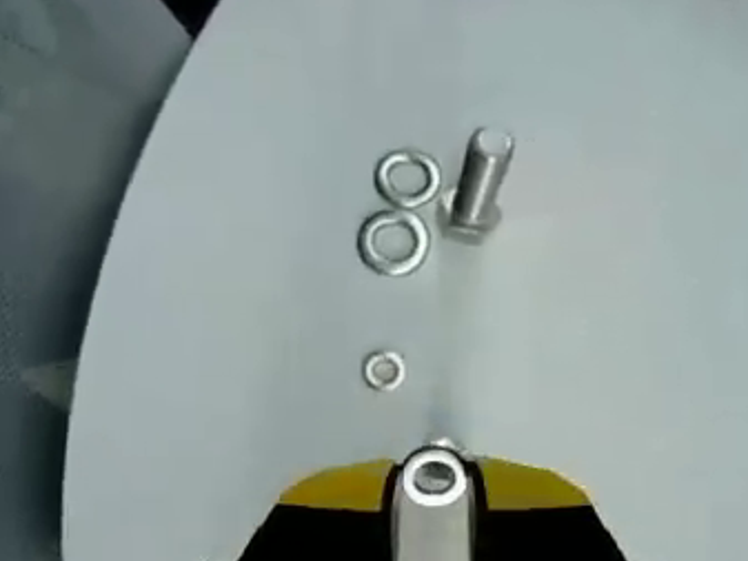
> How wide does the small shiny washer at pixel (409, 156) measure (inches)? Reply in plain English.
For the small shiny washer at pixel (409, 156), the width is 1.4 inches.
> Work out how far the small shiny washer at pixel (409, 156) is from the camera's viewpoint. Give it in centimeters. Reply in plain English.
The range from the camera to the small shiny washer at pixel (409, 156) is 26.1 centimeters.
